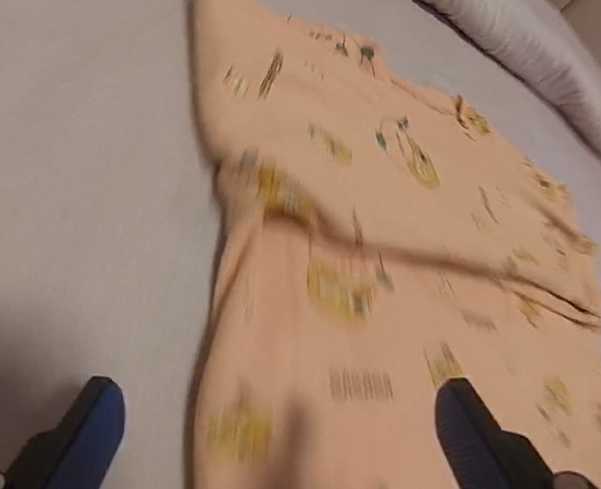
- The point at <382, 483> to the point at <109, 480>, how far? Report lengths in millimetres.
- About 97 millimetres
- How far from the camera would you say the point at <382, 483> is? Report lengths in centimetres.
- About 16.2 centimetres
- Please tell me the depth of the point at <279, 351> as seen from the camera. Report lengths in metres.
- About 0.163 metres
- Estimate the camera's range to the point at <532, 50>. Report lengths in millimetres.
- About 515 millimetres
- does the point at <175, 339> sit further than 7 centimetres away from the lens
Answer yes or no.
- Yes
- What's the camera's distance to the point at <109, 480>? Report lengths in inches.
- About 4.5 inches
